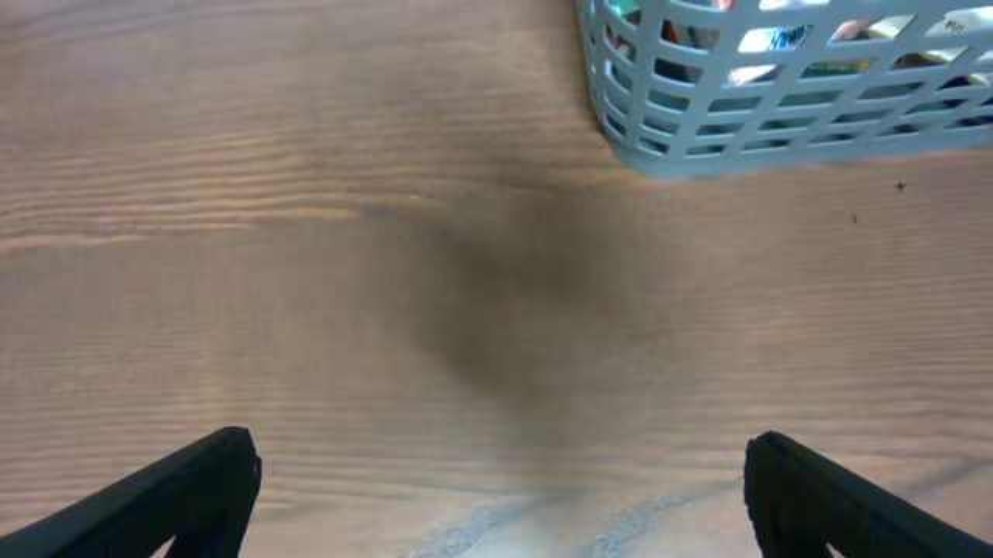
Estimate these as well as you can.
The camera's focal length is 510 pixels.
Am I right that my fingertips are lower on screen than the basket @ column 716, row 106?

yes

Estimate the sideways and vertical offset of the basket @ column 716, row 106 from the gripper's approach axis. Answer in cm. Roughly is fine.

10 centimetres right and 4 centimetres up

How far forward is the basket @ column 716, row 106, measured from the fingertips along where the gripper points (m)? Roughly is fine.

0.18 metres

